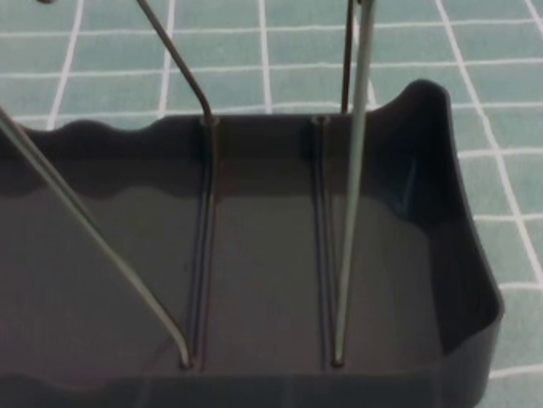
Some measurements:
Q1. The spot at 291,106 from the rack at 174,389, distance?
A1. 8.2 inches.

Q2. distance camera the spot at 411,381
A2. 12.4 inches.

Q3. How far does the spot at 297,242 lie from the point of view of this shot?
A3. 15.4 inches.

